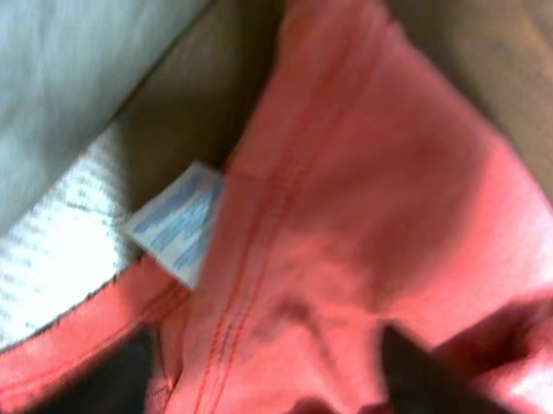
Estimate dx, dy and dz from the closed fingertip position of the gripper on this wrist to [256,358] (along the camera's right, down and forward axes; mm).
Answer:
(-3, 14, 22)

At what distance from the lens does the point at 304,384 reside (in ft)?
0.41

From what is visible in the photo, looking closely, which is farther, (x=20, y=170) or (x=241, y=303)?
(x=241, y=303)

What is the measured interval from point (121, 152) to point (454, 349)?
12.4cm

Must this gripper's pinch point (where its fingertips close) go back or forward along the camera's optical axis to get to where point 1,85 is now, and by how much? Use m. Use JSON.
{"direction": "back", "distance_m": 0.029}

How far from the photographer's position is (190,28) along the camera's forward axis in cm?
10.2

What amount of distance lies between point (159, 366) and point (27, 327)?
0.04 metres

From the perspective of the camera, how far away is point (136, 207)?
11.2cm

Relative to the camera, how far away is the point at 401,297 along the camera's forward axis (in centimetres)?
11.5

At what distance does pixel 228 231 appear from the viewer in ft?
0.35

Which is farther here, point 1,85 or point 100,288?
point 100,288

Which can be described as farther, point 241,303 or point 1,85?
point 241,303

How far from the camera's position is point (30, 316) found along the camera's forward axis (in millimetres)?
114

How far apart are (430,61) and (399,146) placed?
0.03 m

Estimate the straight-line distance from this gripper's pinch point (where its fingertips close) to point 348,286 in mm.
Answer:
33

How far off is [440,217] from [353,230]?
0.03 meters

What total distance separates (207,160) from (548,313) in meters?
0.13

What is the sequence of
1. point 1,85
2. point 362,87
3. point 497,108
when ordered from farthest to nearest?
point 497,108, point 362,87, point 1,85

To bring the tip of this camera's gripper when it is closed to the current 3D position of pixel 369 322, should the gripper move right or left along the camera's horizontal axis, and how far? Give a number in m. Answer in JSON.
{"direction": "right", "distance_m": 0.032}

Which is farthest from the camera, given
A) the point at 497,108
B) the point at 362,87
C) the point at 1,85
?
the point at 497,108

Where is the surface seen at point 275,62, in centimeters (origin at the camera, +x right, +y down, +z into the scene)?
(0.0, -4.2, 10.9)

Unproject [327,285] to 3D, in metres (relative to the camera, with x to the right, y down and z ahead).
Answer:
(0.016, 0.024, 0.114)

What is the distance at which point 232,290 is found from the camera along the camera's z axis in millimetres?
110

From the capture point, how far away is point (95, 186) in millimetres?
107

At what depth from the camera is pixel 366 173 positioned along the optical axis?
0.11m

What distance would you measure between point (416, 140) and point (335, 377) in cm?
7.9

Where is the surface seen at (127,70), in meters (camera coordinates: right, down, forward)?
(-0.034, -0.031, 0.084)
